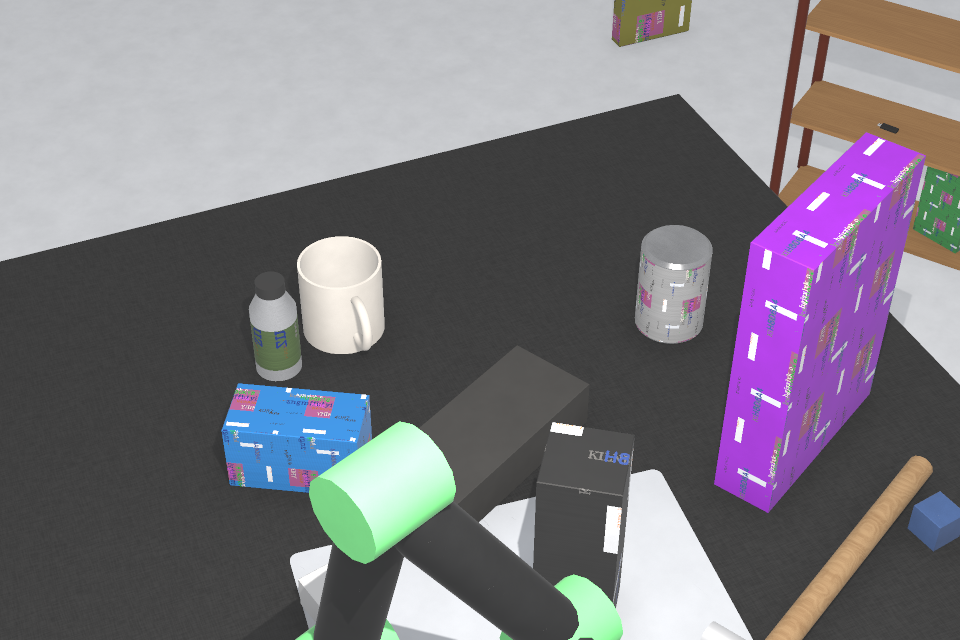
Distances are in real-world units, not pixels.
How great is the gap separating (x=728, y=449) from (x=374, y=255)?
1.419 ft

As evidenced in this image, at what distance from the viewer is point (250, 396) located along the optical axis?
1.48 meters

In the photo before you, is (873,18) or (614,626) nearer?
(614,626)

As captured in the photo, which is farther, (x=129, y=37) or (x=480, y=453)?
(x=129, y=37)

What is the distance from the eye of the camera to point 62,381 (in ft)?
5.26

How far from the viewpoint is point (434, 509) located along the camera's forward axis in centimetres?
97.1

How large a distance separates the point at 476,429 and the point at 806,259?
372mm

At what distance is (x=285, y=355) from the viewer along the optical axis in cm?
158.4

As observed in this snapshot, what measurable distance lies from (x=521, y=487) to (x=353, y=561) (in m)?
0.51

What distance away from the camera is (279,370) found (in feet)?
5.23

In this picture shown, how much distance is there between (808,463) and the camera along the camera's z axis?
4.957ft

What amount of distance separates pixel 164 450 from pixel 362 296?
25.5cm

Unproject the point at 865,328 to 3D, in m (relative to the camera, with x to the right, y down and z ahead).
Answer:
(0.369, 0.008, 1.472)

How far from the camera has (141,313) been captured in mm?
1684

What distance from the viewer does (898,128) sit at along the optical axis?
2.79 m

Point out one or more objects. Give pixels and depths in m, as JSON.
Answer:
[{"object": "box", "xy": [291, 434], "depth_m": 1.438}, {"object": "mug", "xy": [342, 308], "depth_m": 1.593}]

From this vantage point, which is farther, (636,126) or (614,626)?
(636,126)

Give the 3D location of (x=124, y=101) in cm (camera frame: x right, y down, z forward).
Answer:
(-74.7, -45.9, 323.1)
